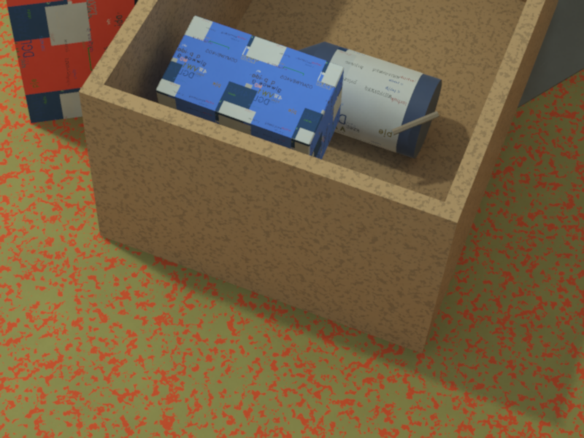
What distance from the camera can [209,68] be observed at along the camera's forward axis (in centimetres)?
89.0

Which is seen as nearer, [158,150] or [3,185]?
[158,150]

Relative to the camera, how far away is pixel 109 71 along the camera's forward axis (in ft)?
2.76

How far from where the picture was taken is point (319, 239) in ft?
2.82

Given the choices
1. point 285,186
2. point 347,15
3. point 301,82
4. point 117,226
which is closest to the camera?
point 285,186

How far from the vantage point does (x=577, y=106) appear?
1.06m

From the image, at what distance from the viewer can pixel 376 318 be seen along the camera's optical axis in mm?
911

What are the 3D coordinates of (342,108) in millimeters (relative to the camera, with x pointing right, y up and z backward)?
(39, 86, -985)

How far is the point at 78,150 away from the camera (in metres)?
1.02

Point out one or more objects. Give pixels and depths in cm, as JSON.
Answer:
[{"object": "box", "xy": [254, 87], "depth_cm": 88.4}]

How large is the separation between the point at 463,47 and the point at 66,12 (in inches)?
13.79

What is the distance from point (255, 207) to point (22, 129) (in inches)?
10.40

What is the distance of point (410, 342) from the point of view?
3.014 ft

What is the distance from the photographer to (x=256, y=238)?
0.89m

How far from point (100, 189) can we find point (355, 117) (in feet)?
0.68

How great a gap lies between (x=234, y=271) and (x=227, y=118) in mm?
122

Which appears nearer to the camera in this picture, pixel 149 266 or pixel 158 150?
pixel 158 150

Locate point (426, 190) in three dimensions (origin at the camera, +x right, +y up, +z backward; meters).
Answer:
(0.106, 0.023, -1.004)
